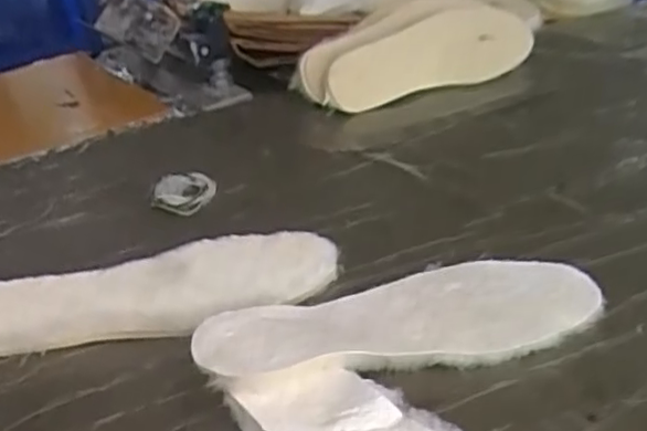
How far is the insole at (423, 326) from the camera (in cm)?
46.5
